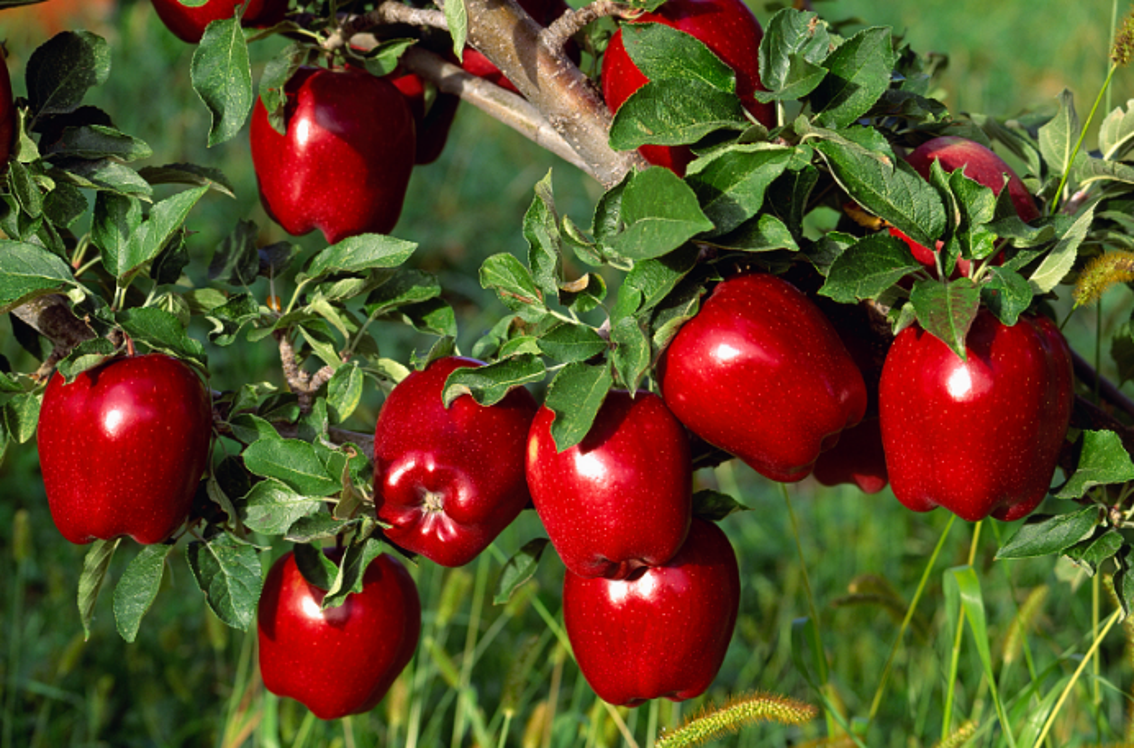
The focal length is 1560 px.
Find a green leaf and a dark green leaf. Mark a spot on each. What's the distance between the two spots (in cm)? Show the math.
Green leaf: at (887, 189), depth ~ 63.9 cm
Dark green leaf: at (674, 115), depth ~ 64.1 cm
Difference across the image ~ 9.2 cm
Depth difference = 64.1 - 63.9 = 0.2 cm
Straight-line distance = sqrt(difference across the image**2 + depth difference**2) = sqrt(9.2**2 + 0.2**2) = 9.2 cm
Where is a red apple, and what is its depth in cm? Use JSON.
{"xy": [449, 466], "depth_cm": 70.7}
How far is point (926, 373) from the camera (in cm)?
65.2
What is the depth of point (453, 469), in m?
0.71
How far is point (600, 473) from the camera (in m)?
0.67
